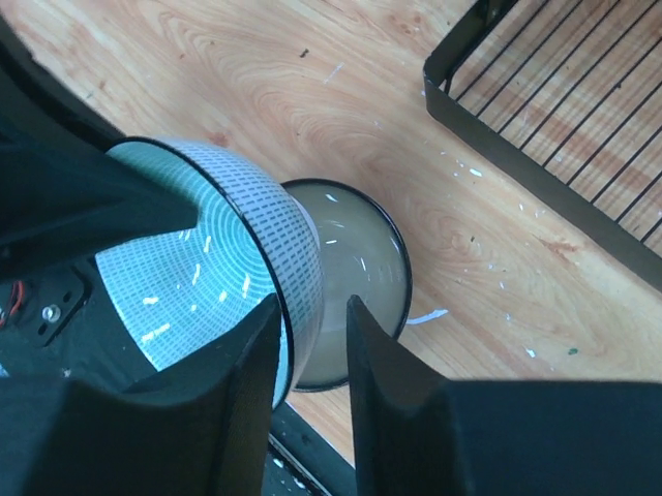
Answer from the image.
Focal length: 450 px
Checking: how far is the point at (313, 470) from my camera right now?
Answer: 0.32 meters.
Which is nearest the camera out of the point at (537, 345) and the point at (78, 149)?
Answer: The nearer one is the point at (78, 149).
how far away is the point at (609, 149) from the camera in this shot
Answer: I'd estimate 0.29 meters.
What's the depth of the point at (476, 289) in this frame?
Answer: It's about 0.30 meters away.
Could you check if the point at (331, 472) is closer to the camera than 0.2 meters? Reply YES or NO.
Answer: NO
